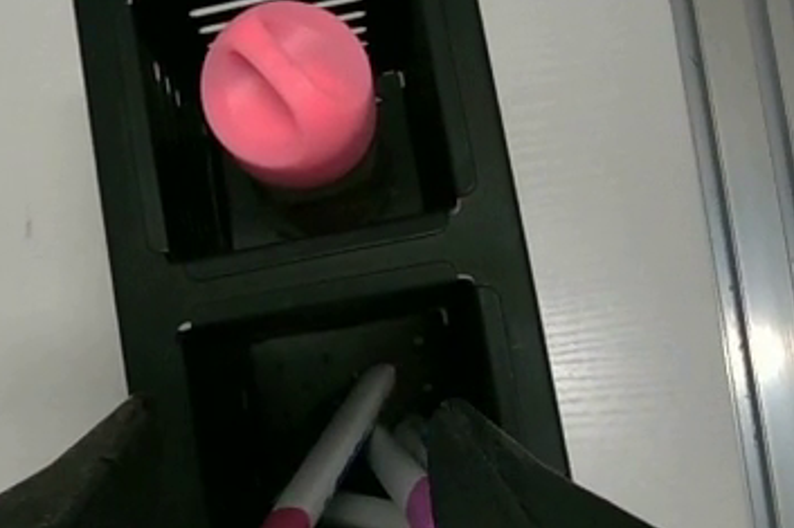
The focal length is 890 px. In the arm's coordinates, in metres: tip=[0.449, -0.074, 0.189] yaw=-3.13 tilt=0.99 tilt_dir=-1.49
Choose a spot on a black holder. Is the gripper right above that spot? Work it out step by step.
Black holder: pixel (140, 302)
Spot straight below the gripper: (342, 409)
Offset right in the image ≈ -0.048 m
Offset up in the image ≈ 0.029 m
Image right, in the arm's axes = (cos(yaw), sin(yaw)) = (cos(-3.13), sin(-3.13)) = (-1.000, -0.012)
Image up, in the arm's axes = (-sin(yaw), cos(yaw)) = (0.012, -1.000)
Move = offset right * image right + offset up * image up = -0.048 * (-1.000, -0.012) + 0.029 * (0.012, -1.000) = (0.048, -0.028) m
New position = tip + move = (0.449, -0.074) + (0.048, -0.028) = (0.497, -0.102) m
Distance to move = sqrt(0.048^2 + (-0.028)^2) = 0.056 m
Lined up (within 0.02 m)? 0.056 >= 0.02, so no
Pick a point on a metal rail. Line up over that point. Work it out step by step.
Metal rail: pixel (768, 142)
Spot straight below the gripper: (342, 409)
Offset right in the image ≈ 0.172 m
Offset up in the image ≈ 0.106 m
Image right, in the arm's axes = (cos(yaw), sin(yaw)) = (cos(-3.13), sin(-3.13)) = (-1.000, -0.012)
Image up, in the arm's axes = (-sin(yaw), cos(yaw)) = (0.012, -1.000)
Move = offset right * image right + offset up * image up = 0.172 * (-1.000, -0.012) + 0.106 * (0.012, -1.000) = (-0.171, -0.108) m
New position = tip + move = (0.449, -0.074) + (-0.171, -0.108) = (0.278, -0.182) m
Distance to move = sqrt((-0.171)^2 + (-0.108)^2) = 0.202 m
Lined up before the move (within 0.02 m)? 0.202 >= 0.02, so no
